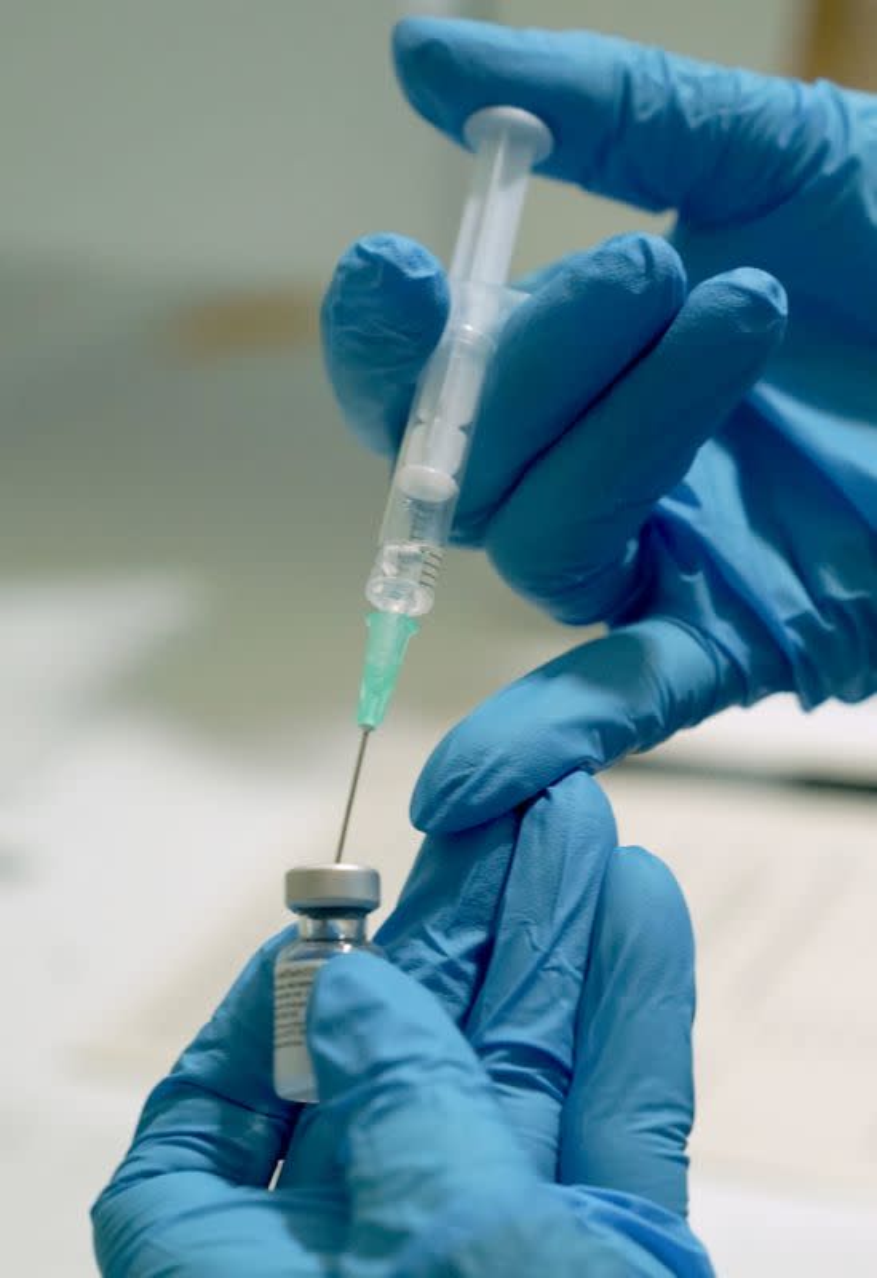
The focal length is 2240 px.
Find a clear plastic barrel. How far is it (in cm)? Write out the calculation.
Position in the image: (436, 451)
Opposite edges: (392, 611), (484, 285)
Apparent size = √((484 − 392)² + (611 − 285)²) = 339 px
Real size ≈ 5.2 cm
Distance = focal length × real size ÷ apparent size = 2240 × 5.2 ÷ 339 = 34.4 cm
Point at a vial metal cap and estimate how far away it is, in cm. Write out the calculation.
Position in the image: (333, 887)
Opposite edges: (286, 887), (379, 887)
Apparent size = 379 − 286 = 93 px
Real size ≈ 1.2 cm
Distance = focal length × real size ÷ apparent size = 2240 × 1.2 ÷ 93 = 28.9 cm
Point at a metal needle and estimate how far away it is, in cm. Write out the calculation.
Position in the image: (352, 791)
Opposite edges: (336, 863), (366, 729)
Apparent size = √((366 − 336)² + (863 − 729)²) = 137 px
Real size ≈ 2.0 cm
Distance = focal length × real size ÷ apparent size = 2240 × 2.0 ÷ 137 = 32.7 cm
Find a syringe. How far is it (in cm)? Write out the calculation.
Position in the image: (449, 395)
Opposite edges: (368, 730), (516, 107)
Apparent size = √((516 − 368)² + (730 − 107)²) = 640 px
Real size ≈ 10.0 cm
Distance = focal length × real size ÷ apparent size = 2240 × 10.0 ÷ 640 = 35.0 cm
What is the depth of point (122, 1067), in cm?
40.9
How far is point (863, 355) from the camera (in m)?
0.397
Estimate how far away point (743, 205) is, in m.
0.385
